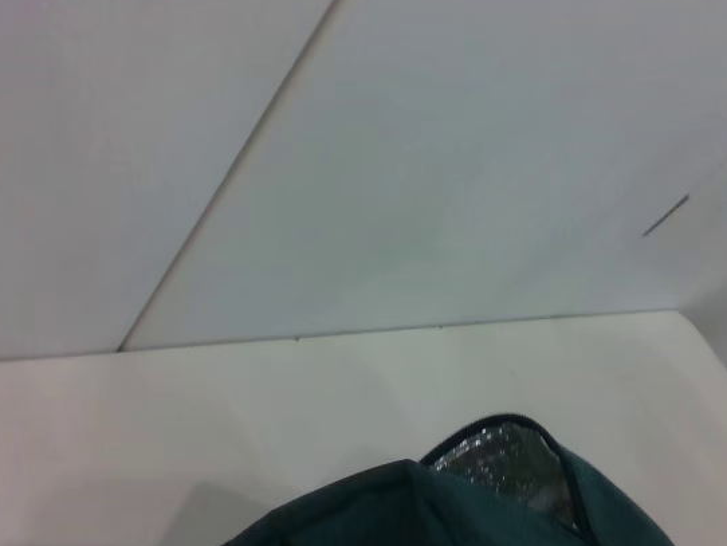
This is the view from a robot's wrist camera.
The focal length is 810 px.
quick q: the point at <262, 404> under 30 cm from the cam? No
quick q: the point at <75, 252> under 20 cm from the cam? No
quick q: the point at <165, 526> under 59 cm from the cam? Yes
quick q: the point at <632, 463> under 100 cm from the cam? Yes
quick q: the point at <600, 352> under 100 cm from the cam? Yes
